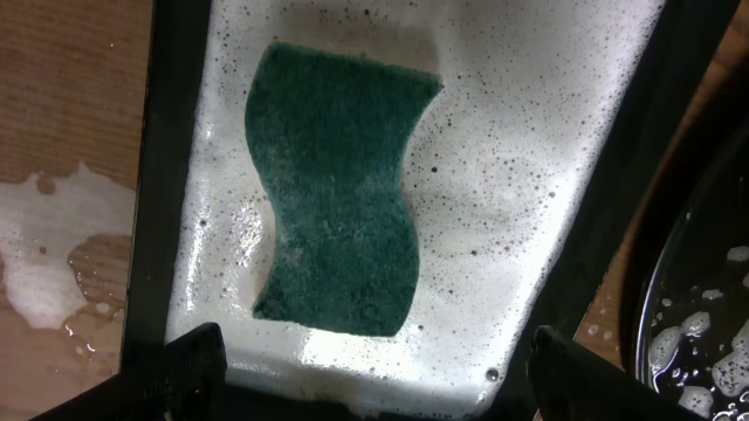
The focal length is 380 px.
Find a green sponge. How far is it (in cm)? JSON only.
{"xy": [339, 211], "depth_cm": 16.7}
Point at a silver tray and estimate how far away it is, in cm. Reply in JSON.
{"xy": [514, 139], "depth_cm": 17.0}
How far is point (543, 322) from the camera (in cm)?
20.0
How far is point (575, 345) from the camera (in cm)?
8.0
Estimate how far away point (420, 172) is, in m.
0.172
